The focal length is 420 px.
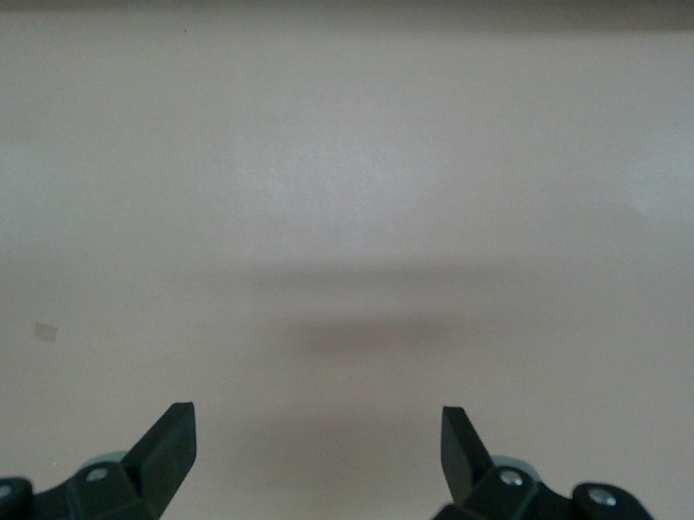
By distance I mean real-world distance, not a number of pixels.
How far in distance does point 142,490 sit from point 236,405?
508 mm

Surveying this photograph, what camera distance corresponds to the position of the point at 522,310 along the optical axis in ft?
1.918

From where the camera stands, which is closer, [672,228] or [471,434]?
[471,434]

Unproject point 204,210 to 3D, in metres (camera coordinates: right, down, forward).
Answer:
(-0.196, -0.069, 0.565)

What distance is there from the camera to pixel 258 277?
575 millimetres

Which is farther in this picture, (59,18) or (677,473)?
(677,473)

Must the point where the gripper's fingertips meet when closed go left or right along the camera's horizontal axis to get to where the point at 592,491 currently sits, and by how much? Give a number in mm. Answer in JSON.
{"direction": "right", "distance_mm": 67}

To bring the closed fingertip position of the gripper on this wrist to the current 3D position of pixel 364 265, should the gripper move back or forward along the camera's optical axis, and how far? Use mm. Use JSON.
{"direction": "forward", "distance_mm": 411}

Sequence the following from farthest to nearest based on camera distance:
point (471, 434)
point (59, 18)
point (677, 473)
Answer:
1. point (677, 473)
2. point (59, 18)
3. point (471, 434)

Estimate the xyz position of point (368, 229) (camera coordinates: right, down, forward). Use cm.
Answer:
(2.5, -4.4, 57.0)

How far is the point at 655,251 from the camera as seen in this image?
22.80 inches

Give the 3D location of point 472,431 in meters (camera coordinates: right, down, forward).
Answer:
(0.037, 0.052, 0.127)

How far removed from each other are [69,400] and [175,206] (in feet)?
1.036

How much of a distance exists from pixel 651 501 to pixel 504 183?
51.6 centimetres

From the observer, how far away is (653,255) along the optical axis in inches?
22.81

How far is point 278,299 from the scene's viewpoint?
578mm

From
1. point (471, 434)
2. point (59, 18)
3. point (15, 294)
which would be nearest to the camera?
point (471, 434)

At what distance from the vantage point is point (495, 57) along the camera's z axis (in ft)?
1.802

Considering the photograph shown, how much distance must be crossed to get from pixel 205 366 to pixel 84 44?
0.455 m

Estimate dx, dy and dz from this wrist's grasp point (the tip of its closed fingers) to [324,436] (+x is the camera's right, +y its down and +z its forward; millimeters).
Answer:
(-25, 190, 434)

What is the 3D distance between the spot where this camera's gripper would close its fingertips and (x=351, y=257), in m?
0.415

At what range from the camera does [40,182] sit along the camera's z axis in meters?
0.557

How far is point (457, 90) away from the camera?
1.814 ft

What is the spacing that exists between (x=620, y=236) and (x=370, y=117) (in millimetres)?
382

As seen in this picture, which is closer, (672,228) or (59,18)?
(59,18)

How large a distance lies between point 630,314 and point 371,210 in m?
0.395

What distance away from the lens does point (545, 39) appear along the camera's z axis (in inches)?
21.56
